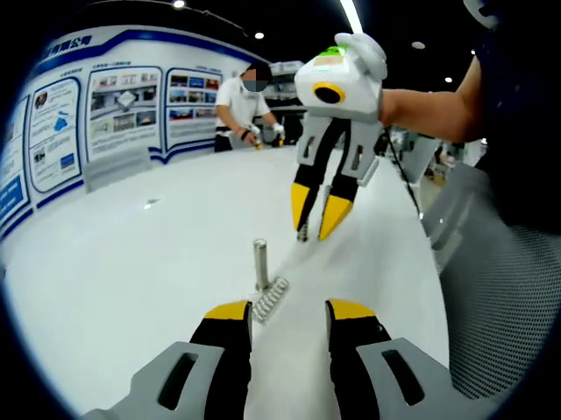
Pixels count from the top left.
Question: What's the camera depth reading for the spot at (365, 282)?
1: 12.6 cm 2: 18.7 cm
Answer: 2

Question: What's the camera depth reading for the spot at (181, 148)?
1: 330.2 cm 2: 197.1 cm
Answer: 2

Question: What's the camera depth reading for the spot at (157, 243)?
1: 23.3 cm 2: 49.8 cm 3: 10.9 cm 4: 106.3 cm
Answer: 1

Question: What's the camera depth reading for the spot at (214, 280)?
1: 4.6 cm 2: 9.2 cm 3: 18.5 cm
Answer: 3

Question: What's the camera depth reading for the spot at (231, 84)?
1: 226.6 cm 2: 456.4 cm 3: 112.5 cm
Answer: 3

